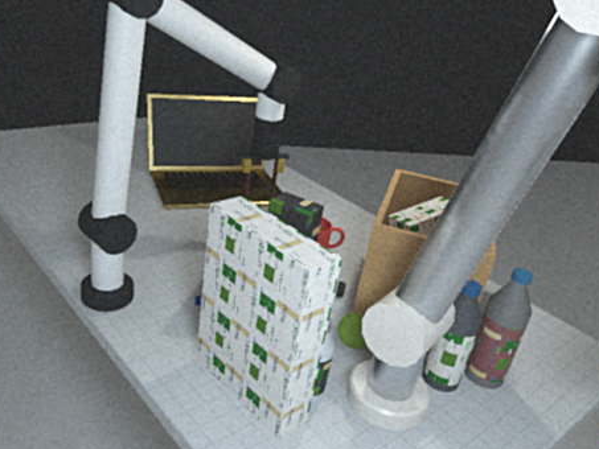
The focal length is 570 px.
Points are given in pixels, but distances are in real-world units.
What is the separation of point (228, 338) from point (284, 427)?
0.489ft

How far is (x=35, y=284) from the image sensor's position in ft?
6.757

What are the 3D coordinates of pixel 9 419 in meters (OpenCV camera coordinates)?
(-0.782, 0.527, 1.515)

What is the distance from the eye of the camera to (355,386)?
87.4 centimetres

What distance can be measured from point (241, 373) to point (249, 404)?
0.160 feet

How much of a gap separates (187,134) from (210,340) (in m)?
0.834

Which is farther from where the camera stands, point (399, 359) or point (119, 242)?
point (119, 242)

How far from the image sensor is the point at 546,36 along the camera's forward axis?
605 mm

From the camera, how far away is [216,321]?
854mm

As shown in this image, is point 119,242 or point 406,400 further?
point 119,242

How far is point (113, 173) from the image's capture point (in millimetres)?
899

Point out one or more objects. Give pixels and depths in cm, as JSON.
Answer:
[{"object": "box", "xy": [265, 310], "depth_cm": 75.9}, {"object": "laptop", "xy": [204, 151], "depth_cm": 159.5}]

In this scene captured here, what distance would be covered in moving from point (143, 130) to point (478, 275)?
50.06 inches

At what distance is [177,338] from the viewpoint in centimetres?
95.9

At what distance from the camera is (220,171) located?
1.609 m

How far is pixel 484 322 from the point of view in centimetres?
94.5

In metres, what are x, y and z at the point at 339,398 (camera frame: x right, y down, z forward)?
(0.062, 0.272, 0.895)
